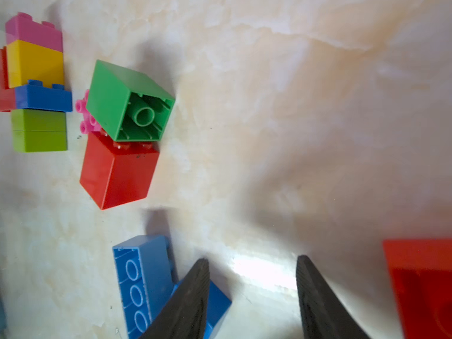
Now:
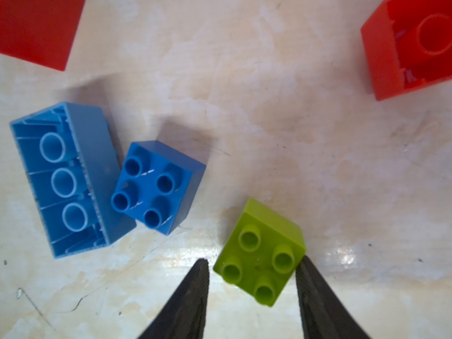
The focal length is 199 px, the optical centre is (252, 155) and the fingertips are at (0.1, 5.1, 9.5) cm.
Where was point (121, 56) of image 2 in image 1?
[178, 197]
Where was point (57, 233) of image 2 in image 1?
[131, 326]
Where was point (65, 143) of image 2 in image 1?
[138, 269]
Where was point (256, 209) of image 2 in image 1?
out of view
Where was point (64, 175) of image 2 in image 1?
[136, 291]
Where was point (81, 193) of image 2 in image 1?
[145, 306]
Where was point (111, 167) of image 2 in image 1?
[166, 286]
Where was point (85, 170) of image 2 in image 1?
[146, 293]
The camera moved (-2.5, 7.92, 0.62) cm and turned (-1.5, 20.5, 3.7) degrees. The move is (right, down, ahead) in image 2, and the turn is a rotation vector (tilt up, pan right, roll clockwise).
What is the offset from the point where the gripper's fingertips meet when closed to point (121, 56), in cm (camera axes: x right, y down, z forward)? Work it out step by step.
Same point in image 1: (178, 197)
Lens distortion: small
With the camera's turn undone = (178, 197) rotated by (1.5, -20.5, -3.7) degrees = (84, 209)
Disparity in y = 209 - 56 = 153 px
Pixels from centre = 209 - 155 = 54 px
Depth = (focal length * move down - pixels from centre * move ahead) / disparity = (199 * 7.92 - 54 * 0.62) / 153 = (1576.08 - 33.48) / 153 = 1542.6 / 153 = 10.1 cm
Right of the camera ≈ -6.6 cm
Down from the camera ≈ -4.7 cm
Offset = (right, down, depth) - fingertips = (-6.6, -4.7, 10.1) - (0.1, 5.1, 9.5) = (-6.7, -9.8, 0.6) cm
Between the fingers? no
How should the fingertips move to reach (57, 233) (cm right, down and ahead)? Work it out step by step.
Same point in image 1: (131, 326)
Lens distortion: small
With the camera's turn undone = (131, 326) rotated by (1.5, -20.5, -3.7) degrees = (23, 388)
Disparity in y = 388 - 233 = 155 px
Pixels from centre = 388 - 155 = 233 px
Depth = (focal length * move down - pixels from centre * move ahead) / disparity = (199 * 7.92 - 233 * 0.62) / 155 = (1576.08 - 144.46) / 155 = 1431.62 / 155 = 9.2 cm
Right of the camera ≈ -9.0 cm
Down from the camera ≈ 3.4 cm
Offset = (right, down, depth) - fingertips = (-9.0, 3.4, 9.2) - (0.1, 5.1, 9.5) = (-9.1, -1.7, -0.3) cm
Between the fingers? no
